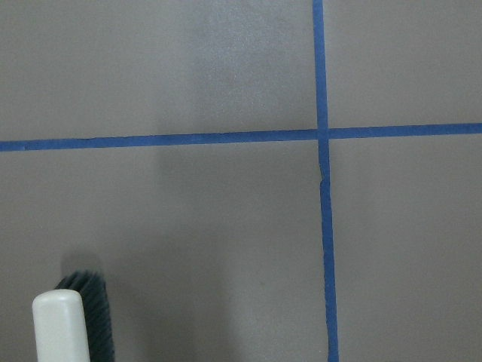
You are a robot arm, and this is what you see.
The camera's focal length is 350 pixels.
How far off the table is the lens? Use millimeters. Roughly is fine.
330
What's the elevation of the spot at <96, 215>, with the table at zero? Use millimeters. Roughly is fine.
0
